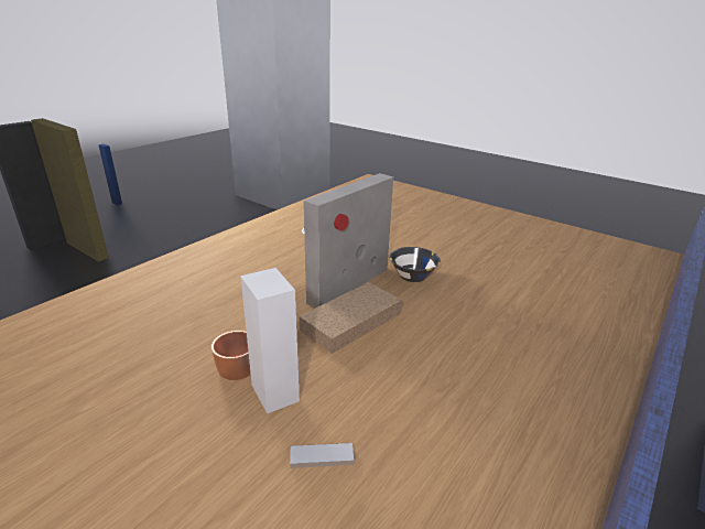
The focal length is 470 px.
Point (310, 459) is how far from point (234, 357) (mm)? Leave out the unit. 185
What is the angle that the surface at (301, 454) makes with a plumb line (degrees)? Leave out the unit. 90
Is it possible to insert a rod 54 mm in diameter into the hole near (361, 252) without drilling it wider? Nope.
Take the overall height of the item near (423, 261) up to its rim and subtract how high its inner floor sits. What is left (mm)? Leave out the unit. 38
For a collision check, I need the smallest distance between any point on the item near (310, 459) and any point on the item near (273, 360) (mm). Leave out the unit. 70
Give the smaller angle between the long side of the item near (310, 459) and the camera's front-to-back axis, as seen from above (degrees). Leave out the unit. 85
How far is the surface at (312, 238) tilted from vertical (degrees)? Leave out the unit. 0
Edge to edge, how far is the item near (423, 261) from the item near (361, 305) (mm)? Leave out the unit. 74
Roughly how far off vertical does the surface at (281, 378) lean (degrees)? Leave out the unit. 0
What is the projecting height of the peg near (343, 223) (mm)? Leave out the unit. 9
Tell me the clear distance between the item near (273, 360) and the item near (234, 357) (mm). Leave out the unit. 16
